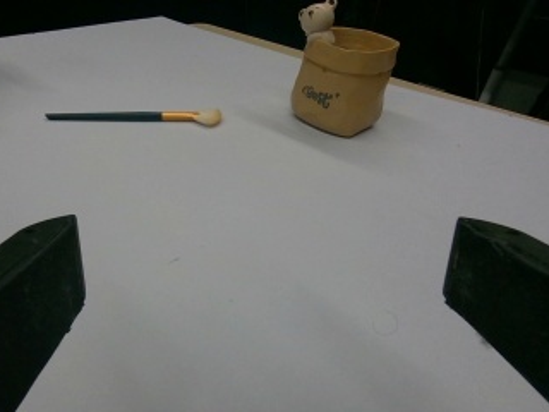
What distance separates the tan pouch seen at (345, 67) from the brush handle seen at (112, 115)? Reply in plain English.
Taking depth into account, the tan pouch seen at (345, 67) and the brush handle seen at (112, 115) are 213 millimetres apart.
